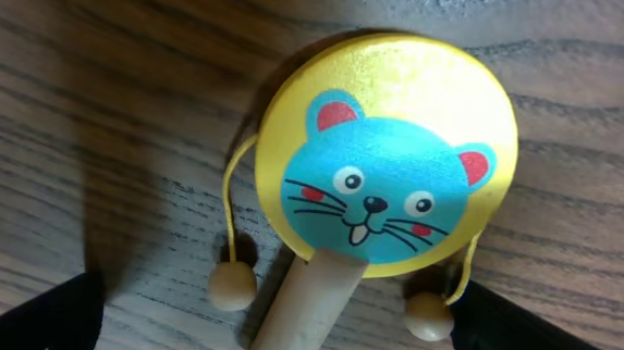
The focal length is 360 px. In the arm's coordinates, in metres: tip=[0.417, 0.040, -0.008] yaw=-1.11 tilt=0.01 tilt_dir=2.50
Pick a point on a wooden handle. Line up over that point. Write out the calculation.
Wooden handle: at (320, 283)
Spot straight below the gripper: (273, 290)
Error right in the image ≈ 0.011 m
Error up in the image ≈ 0.015 m
Image right, in the arm's axes = (cos(yaw), sin(yaw)) = (cos(-1.11), sin(-1.11)) = (0.445, -0.896)
Image up, in the arm's axes = (-sin(yaw), cos(yaw)) = (0.896, 0.445)
Move = error right · image right + error up · image up = 0.011 · (0.445, -0.896) + 0.015 · (0.896, 0.445) = (0.018, -0.003) m
New position = tip + move = (0.417, 0.040) + (0.018, -0.003) = (0.435, 0.037) m
Length of the move = √(0.018² + (-0.003)²) = 0.018 m
Lined up before the move (within 0.02 m)? 0.018 < 0.02, so yes
